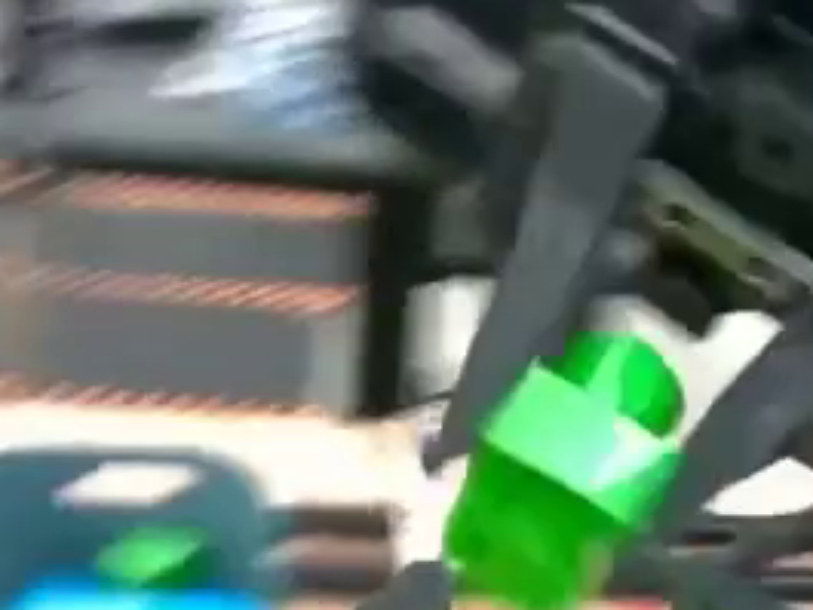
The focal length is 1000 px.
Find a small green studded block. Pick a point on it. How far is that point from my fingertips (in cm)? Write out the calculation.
Where the fingertips would meet: pixel (567, 600), depth ≈ 11.0 cm
Small green studded block: pixel (572, 464), depth ≈ 14.6 cm
Forward = object depth - fingertip depth = 14.6 - 11.0 = 3.6 cm
Right of the fingertips ≈ 0.4 cm
Down from the fingertips ≈ -1.4 cm
Distance = sqrt(forward^2 + right^2 + down^2) = sqrt(3.6^2 + 0.4^2 + (-1.4)^2) = 3.9 cm
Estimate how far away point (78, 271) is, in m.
1.03
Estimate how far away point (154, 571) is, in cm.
60.2
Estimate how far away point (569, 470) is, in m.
0.14
